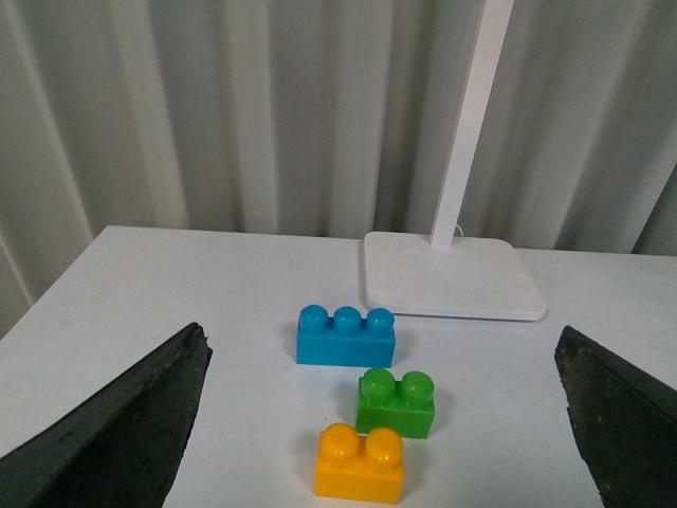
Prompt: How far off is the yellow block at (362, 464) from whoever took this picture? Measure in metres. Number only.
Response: 0.297

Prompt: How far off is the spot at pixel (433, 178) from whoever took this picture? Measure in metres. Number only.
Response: 0.634

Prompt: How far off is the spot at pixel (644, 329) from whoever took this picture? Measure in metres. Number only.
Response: 0.520

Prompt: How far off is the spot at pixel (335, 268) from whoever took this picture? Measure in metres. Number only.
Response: 0.593

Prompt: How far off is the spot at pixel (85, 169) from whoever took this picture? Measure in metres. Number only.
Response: 0.650

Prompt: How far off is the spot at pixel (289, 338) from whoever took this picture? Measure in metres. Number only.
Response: 0.462

